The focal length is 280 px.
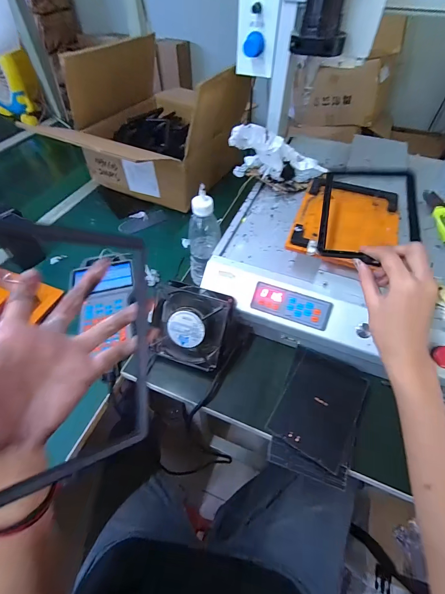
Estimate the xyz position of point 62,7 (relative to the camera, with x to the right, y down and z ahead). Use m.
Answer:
(-1.030, -1.857, 1.810)

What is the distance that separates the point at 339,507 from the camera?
0.49 m

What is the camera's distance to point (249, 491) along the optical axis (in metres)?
0.69

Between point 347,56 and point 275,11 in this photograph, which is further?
point 275,11

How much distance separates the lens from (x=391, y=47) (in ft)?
4.19

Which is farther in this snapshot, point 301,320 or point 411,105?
point 411,105

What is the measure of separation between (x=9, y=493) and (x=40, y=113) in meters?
1.39

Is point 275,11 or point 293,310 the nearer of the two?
point 293,310

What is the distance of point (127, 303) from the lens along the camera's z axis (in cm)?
54.5

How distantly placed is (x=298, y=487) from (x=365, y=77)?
5.589 feet

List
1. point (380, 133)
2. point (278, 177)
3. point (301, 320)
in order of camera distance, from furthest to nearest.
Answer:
point (380, 133) > point (278, 177) > point (301, 320)

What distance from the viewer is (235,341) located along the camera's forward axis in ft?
1.57

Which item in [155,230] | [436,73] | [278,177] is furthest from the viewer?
[436,73]

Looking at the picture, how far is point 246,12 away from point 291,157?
10.47 inches

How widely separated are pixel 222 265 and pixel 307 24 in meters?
0.36

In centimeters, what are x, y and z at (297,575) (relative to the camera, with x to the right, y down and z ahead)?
(11.3, 42.2, 42.7)

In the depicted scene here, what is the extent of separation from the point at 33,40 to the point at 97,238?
0.80 m

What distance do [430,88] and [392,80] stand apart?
22.2 centimetres

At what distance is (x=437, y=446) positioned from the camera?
279mm

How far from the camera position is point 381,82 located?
1393 mm

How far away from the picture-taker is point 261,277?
445 millimetres

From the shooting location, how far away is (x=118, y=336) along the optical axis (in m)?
0.50

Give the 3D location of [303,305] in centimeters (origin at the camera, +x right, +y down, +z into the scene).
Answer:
(12.2, 1.2, 42.3)
